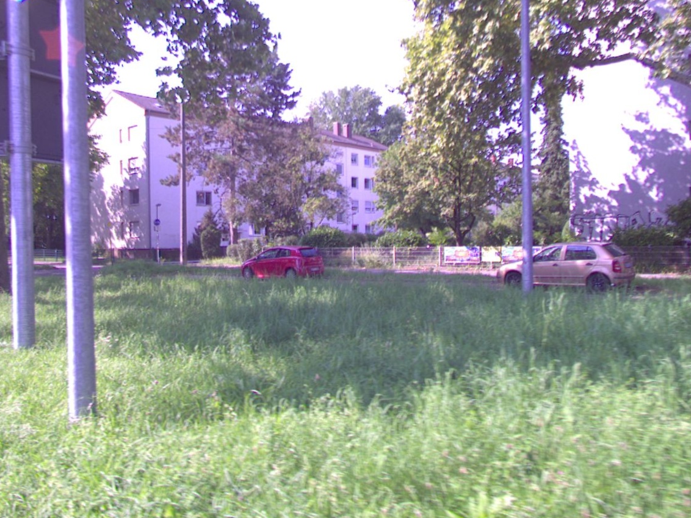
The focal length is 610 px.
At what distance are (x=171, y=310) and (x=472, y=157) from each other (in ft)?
69.0

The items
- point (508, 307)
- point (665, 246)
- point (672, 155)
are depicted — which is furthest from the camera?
point (672, 155)

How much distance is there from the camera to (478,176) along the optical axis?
29714mm

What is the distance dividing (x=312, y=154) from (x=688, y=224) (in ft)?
73.1

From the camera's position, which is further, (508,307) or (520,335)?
(508,307)

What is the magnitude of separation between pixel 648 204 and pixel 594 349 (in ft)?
82.4

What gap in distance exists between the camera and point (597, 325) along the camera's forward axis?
20.0 ft

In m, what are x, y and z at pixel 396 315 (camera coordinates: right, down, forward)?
(0.60, 0.65, 7.28)

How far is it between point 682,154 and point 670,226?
17.9 feet

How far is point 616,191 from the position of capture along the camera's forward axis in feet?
93.4

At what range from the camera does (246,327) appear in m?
6.90

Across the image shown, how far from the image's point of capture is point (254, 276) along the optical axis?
13247mm

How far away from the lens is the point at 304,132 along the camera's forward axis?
121 feet

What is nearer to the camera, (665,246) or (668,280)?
(668,280)

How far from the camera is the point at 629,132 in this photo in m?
28.1

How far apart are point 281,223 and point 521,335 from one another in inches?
1214

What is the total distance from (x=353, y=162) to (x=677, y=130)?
4820 centimetres

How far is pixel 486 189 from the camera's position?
27.3m

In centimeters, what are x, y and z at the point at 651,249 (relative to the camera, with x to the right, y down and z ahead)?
(1158, -38, 2367)

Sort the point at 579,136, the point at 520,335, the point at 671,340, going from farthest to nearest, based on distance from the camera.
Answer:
the point at 579,136 → the point at 520,335 → the point at 671,340

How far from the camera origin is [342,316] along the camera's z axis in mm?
6981

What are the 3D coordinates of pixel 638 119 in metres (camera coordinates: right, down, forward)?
(13.09, -6.10, 27.80)

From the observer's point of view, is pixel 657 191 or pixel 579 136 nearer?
pixel 657 191
